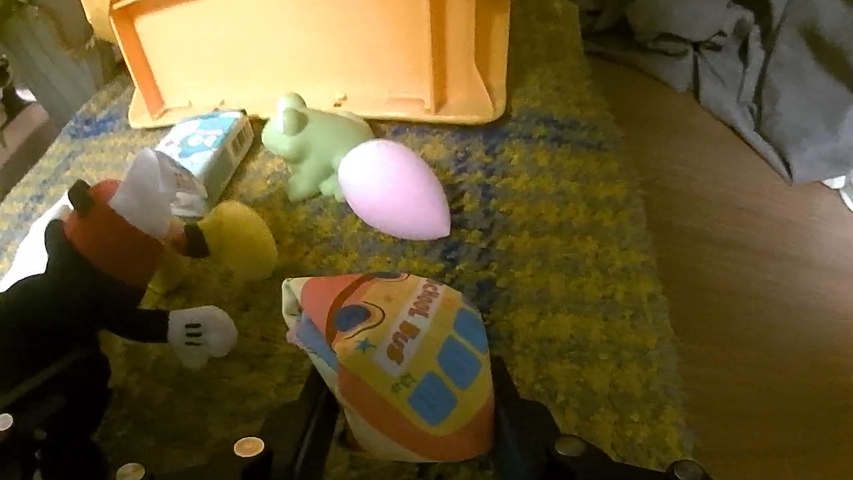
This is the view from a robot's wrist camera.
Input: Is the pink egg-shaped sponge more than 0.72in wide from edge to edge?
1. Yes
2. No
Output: 1. Yes
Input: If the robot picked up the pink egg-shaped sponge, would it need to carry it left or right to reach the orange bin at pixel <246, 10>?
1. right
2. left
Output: 2. left
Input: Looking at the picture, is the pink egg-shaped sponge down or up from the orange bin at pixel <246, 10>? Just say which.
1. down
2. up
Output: 1. down
